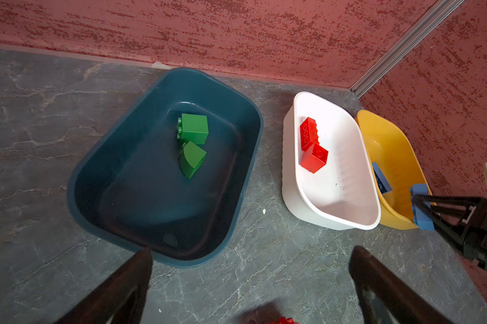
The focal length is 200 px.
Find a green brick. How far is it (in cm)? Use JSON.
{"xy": [192, 128], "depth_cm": 29.9}
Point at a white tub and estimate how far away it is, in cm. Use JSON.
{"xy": [331, 199], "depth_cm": 38.4}
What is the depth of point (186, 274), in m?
0.237
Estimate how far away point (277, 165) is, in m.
0.374
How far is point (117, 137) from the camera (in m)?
0.230
